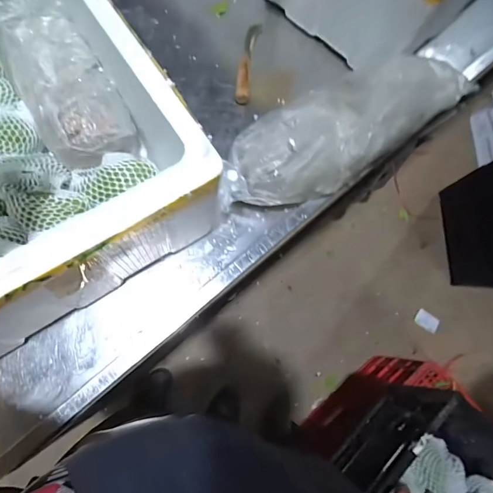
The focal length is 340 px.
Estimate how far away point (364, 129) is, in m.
0.430
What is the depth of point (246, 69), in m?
0.571
